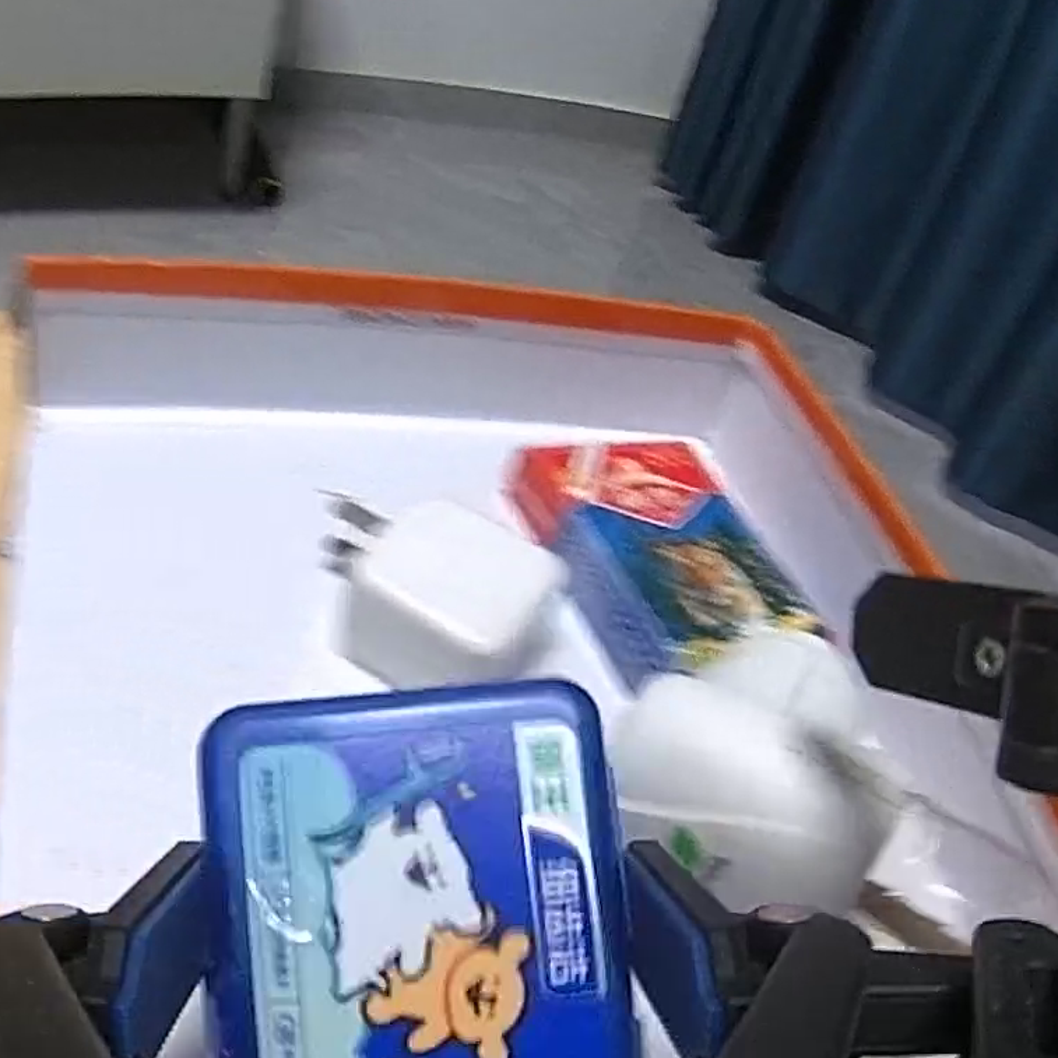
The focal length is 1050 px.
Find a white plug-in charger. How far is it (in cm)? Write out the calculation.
Position in the image: (450, 596)
Edge pixels: (346, 592), (555, 598)
Apparent span = √((555 − 346)² + (598 − 592)²) = 209 px
Physical span ≈ 4.7 cm
Depth = focal length × physical span / apparent span = 1050 × 4.7 / 209 = 23.6 cm
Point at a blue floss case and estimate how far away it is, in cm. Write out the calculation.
Position in the image: (419, 987)
Edge pixels: (216, 956), (627, 921)
Apparent span = √((627 − 216)² + (956 − 921)²) = 412 px
Physical span ≈ 5.3 cm
Depth = focal length × physical span / apparent span = 1050 × 5.3 / 412 = 13.5 cm
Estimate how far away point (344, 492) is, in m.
0.29
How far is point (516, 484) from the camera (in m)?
0.29
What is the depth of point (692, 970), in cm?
10.7
